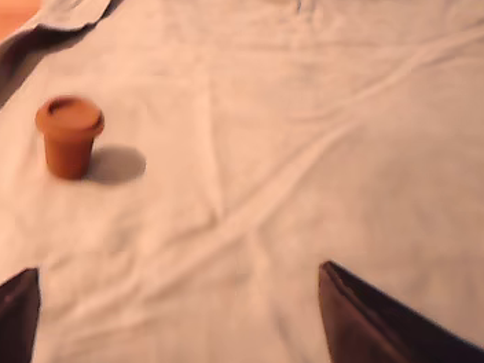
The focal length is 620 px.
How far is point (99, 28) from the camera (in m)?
0.406
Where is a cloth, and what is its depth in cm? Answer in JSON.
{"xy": [384, 121], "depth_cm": 32.5}
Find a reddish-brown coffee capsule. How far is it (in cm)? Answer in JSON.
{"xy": [69, 120], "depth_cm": 27.3}
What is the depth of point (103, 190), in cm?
28.0
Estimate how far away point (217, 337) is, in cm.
21.7
